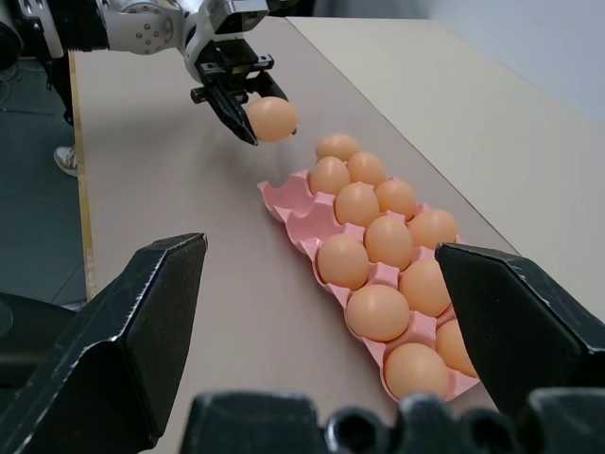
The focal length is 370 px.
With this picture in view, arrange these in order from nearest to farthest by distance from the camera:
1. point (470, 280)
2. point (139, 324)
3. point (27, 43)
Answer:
1. point (139, 324)
2. point (470, 280)
3. point (27, 43)

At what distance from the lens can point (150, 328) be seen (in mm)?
64

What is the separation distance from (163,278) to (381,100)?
554mm

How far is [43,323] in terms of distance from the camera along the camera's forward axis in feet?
1.322

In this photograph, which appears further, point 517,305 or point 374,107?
point 374,107

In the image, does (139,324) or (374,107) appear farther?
(374,107)

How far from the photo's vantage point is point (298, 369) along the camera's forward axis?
259 millimetres

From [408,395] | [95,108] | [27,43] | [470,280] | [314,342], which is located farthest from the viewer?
[95,108]

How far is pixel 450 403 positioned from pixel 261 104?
0.906ft

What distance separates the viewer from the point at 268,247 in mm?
334

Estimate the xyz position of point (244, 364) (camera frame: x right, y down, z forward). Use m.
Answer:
(-0.036, 0.093, 0.255)

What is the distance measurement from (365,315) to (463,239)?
17.8 cm

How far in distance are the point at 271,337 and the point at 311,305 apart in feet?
0.142

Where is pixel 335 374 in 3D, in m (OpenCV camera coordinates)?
(0.026, 0.102, 0.260)

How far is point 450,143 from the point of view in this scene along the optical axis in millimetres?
500

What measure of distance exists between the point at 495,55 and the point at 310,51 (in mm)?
362

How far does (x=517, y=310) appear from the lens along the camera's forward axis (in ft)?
0.227

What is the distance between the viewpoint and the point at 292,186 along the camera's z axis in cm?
35.9

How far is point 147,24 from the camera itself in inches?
14.23

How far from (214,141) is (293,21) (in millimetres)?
479

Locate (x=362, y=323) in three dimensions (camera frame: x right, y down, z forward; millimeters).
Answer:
(44, 64, 251)

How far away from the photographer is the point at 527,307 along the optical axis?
0.067 metres

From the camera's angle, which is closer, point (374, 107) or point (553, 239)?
point (553, 239)
